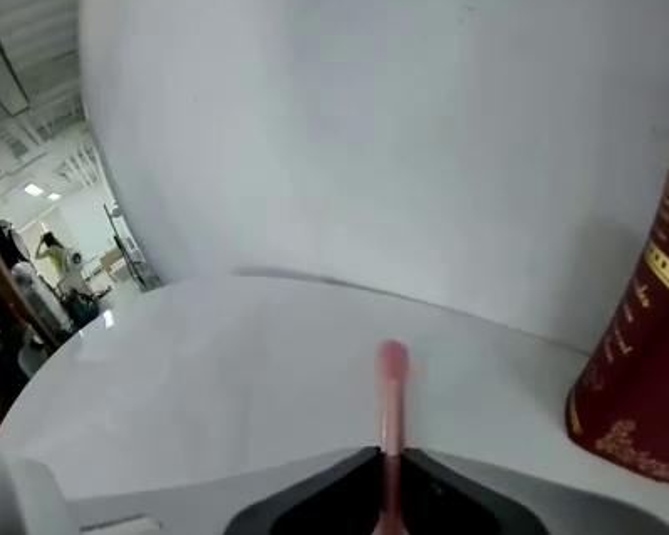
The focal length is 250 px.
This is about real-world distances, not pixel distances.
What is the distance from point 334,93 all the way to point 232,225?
0.765 feet

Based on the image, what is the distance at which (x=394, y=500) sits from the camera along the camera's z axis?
0.249 feet

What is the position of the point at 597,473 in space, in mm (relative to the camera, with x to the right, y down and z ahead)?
(102, 79, 43)

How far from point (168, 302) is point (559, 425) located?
0.39 m

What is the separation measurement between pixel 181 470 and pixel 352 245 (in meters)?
0.18

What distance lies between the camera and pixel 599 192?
62 mm

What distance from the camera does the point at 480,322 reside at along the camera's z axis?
5.25 inches

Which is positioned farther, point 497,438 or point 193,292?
point 193,292

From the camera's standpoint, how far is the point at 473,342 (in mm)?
124

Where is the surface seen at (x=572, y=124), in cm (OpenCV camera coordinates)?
(7.9, -5.7, 6.2)

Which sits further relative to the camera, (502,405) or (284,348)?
(284,348)

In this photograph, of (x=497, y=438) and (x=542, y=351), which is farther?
(x=542, y=351)

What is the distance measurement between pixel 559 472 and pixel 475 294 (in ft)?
0.32

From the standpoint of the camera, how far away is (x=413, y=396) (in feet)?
0.36

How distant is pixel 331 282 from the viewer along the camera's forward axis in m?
0.22

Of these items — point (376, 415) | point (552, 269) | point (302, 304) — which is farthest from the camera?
point (302, 304)

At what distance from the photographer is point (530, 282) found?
0.10 metres

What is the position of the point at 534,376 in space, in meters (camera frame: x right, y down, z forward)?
(0.099, 0.052, 0.093)

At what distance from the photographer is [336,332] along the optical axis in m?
0.17

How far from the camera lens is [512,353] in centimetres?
10.9

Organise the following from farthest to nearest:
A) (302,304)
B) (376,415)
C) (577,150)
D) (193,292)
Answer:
1. (193,292)
2. (302,304)
3. (376,415)
4. (577,150)

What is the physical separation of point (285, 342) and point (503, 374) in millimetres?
141

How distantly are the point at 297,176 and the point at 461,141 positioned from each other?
12.2cm
